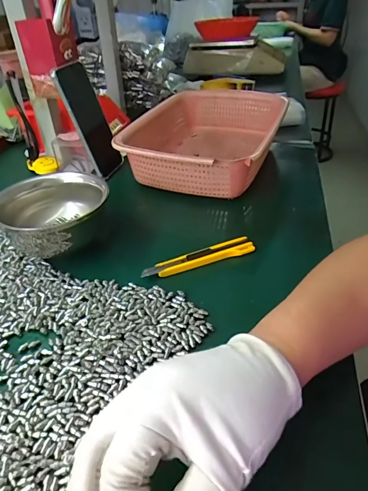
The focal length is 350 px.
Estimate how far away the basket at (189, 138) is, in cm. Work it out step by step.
Edge pixels: (113, 137), (268, 153)
Physical size ≈ 25.9 cm
Size in the image = √((268 - 113)² + (153 - 137)²) = 156 px
Distance from the camera = focal length × physical size / size in the image = 350 × 25.9 / 156 = 58.1 cm
